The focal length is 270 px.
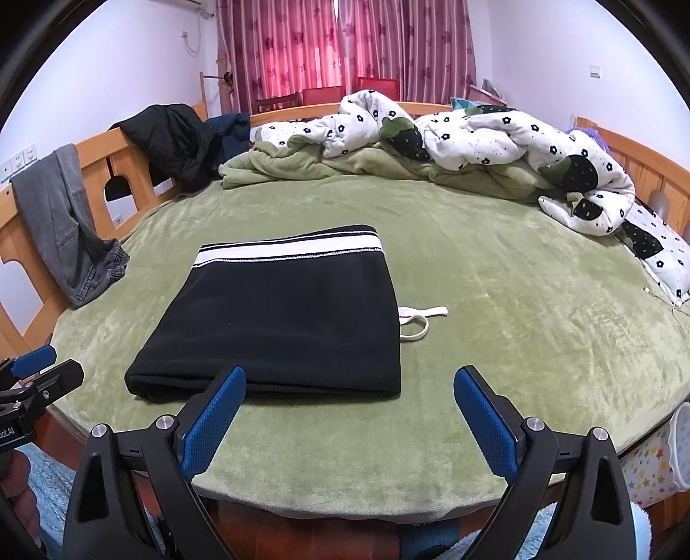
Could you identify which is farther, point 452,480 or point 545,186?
point 545,186

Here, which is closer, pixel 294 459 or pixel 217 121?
pixel 294 459

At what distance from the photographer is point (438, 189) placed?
735mm

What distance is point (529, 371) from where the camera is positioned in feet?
0.851

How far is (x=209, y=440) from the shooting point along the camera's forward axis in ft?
0.229

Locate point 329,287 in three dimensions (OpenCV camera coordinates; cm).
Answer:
(-2.5, -0.6, 32.3)

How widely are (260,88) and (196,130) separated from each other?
1.718 meters

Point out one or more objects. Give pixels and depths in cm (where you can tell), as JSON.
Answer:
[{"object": "pants", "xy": [285, 323], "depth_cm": 29.2}, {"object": "white drawstring", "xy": [418, 313], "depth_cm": 34.6}, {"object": "curtain", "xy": [345, 43]}]

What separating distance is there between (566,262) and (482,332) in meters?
0.332

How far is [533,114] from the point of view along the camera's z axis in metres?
1.277

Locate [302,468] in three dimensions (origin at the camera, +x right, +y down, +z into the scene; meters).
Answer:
(-0.044, 0.163, 0.204)

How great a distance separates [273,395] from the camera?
264 mm

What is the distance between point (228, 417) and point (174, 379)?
0.215 metres

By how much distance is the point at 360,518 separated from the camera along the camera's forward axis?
0.173 m

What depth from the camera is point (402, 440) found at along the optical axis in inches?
8.77

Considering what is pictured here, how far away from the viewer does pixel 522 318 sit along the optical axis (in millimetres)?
326

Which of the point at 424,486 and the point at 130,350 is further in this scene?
the point at 130,350

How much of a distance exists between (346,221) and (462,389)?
51.6 cm
